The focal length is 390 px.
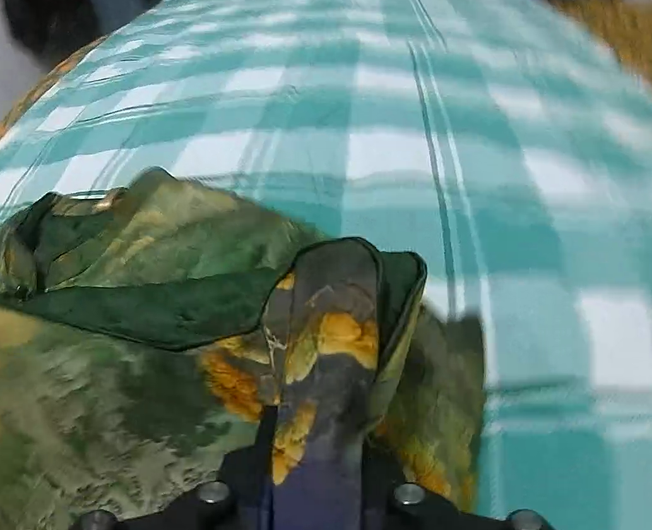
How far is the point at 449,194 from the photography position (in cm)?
29.2

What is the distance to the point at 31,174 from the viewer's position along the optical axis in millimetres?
392

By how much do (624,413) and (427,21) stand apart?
0.73m

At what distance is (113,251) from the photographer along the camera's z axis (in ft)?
0.78

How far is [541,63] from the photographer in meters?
0.51

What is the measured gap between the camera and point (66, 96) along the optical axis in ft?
1.85

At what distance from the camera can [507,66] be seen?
1.609 feet

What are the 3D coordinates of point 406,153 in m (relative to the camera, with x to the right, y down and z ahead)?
(0.071, -0.100, 0.329)

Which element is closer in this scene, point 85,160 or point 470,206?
point 470,206

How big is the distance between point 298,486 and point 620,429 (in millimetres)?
206

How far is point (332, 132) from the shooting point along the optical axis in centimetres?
35.4

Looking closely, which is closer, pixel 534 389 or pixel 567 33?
pixel 534 389

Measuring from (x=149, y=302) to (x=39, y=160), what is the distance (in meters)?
0.40

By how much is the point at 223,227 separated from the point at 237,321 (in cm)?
7.2

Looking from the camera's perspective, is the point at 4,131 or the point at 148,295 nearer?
the point at 148,295

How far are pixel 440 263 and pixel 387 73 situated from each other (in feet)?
1.04

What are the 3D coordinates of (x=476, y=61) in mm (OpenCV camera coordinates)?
(225, -311, 494)

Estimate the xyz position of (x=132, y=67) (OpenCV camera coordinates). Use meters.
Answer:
(-0.350, -0.381, 0.589)

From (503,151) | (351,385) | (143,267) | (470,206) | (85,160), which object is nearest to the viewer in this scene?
(351,385)

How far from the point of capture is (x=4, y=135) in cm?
54.0

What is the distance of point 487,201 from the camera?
0.29m

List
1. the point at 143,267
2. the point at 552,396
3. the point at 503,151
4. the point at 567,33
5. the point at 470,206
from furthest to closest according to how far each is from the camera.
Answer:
1. the point at 567,33
2. the point at 503,151
3. the point at 470,206
4. the point at 143,267
5. the point at 552,396

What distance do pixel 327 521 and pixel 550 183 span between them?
337 mm
